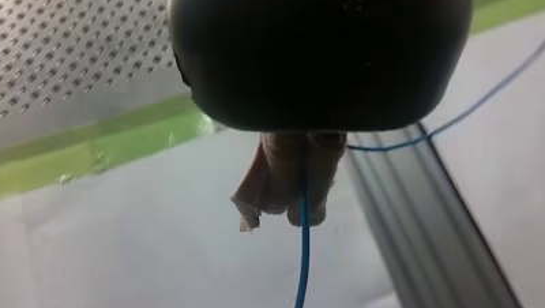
**What depth does the camera see the point at <472, 278> at (cm)? Roughly is fine.**
Close to 34 cm.

**What depth does the camera see the point at <522, 32> at (cm)? Roughly is fine.**
Close to 44 cm.

**What depth does the camera see the point at <342, 196> at (cm)? Roughly is fine.**
Close to 36 cm.

**What depth does the camera see the point at <10, 151> at (cm)? Roughly is fine.**
Close to 37 cm.

**What depth does the camera see the point at <130, 277> at (cm)? Roughly is fine.**
Close to 33 cm.

